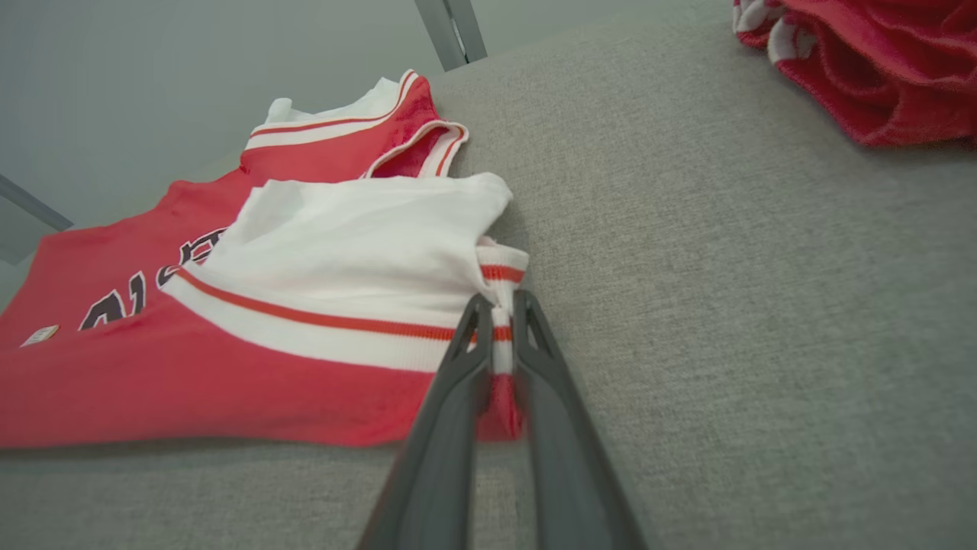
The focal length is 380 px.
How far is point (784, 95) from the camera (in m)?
0.169
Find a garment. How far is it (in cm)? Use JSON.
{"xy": [286, 344], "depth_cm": 13.2}
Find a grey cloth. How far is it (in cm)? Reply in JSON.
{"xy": [751, 249], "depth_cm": 13.0}
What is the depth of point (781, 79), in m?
0.176
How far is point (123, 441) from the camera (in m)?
0.166
